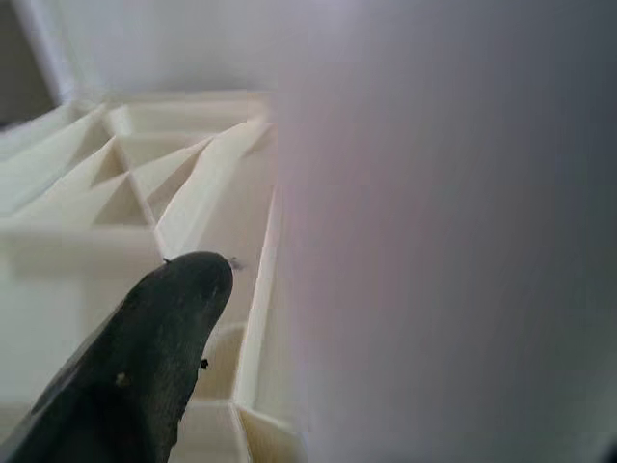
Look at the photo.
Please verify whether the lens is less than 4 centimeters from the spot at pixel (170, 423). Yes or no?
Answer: No
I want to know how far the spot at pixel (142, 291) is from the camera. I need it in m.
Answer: 0.073 meters
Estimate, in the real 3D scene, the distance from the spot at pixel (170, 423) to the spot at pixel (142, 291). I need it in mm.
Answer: 24 millimeters
